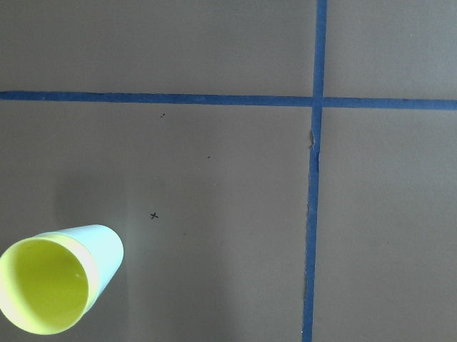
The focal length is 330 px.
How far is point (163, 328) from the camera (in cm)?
35.2
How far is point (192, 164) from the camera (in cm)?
34.4
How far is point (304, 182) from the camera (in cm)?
33.9
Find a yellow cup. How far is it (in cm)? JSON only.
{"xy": [56, 272], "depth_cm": 32.0}
